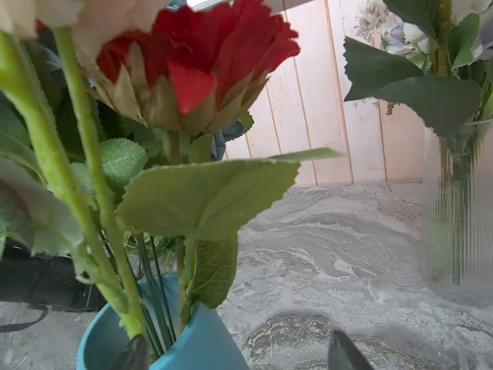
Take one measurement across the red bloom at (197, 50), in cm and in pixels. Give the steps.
Physical size ~ 2.9 cm
Endpoints: (175, 12), (224, 96)
Apparent size = sqrt((224 - 175)**2 + (96 - 12)**2) = 97 px
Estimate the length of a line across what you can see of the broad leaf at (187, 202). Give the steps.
Physical size ~ 5.4 cm
Endpoints: (118, 208), (282, 195)
Apparent size = sqrt((282 - 118)**2 + (208 - 195)**2) = 165 px
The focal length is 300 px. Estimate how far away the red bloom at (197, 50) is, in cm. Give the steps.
Distance = focal length * physical size / apparent size = 300 * 2.9 / 97 = 9.0 cm
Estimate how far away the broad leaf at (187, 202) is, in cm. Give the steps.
Distance = focal length * physical size / apparent size = 300 * 5.4 / 165 = 9.8 cm
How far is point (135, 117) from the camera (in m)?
0.10
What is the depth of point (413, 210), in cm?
49.2
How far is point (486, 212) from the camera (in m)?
0.30
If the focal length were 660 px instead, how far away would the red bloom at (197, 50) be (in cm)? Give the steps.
Distance = focal length * physical size / apparent size = 660 * 2.9 / 97 = 19.7 cm
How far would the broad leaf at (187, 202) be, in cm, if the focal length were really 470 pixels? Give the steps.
Distance = focal length * physical size / apparent size = 470 * 5.4 / 165 = 15.4 cm
